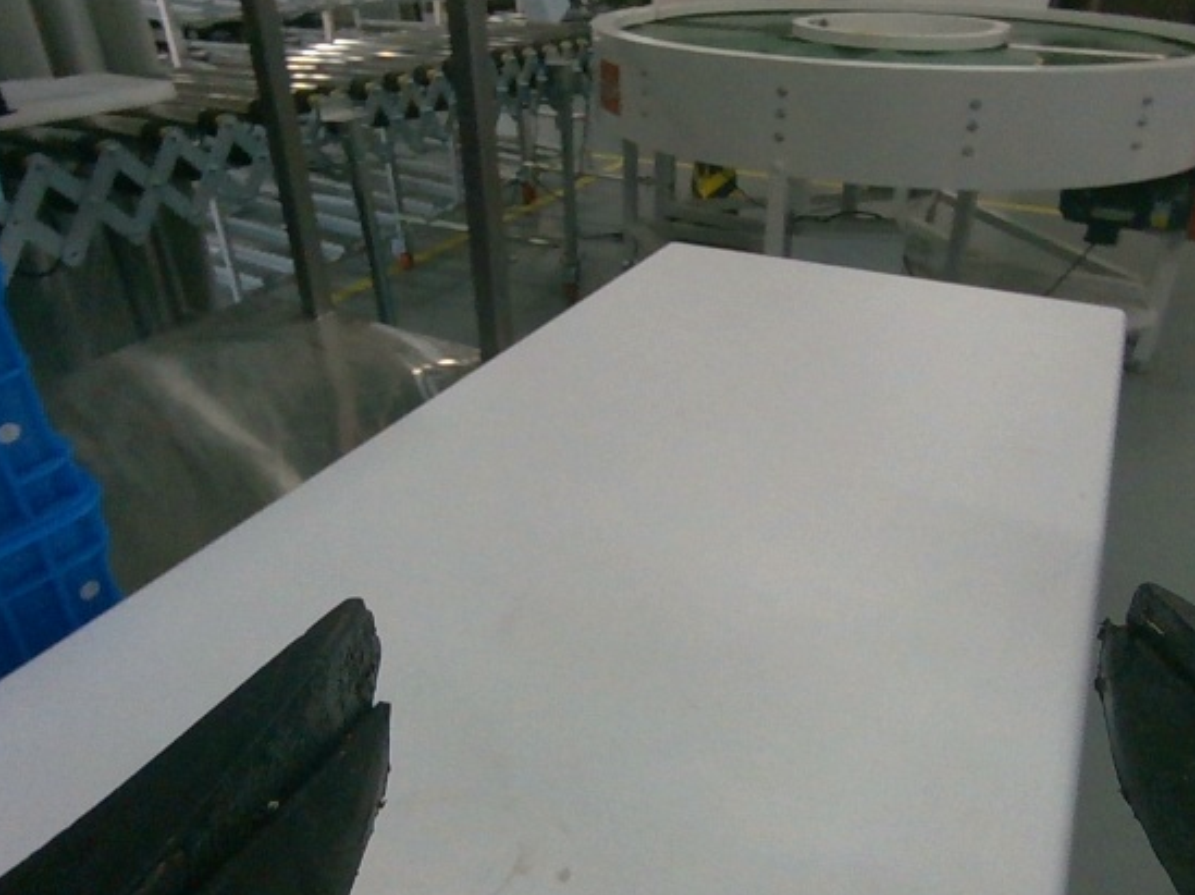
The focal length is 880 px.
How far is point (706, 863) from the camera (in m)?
0.355
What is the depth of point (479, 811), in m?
0.374
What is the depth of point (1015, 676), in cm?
44.7
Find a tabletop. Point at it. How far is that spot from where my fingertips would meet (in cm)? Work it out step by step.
Where the fingertips would meet: pixel (750, 633), depth ≈ 10.0 cm
Tabletop: pixel (786, 523), depth ≈ 56.9 cm
Forward = object depth − fingertip depth = 56.9 − 10.0 = 46.9 cm
Right of the fingertips ≈ 6.4 cm
Down from the fingertips ≈ 3.5 cm
Distance = √(forward² + right² + down²) = √(46.9² + 6.4² + 3.5²) = 47.5 cm
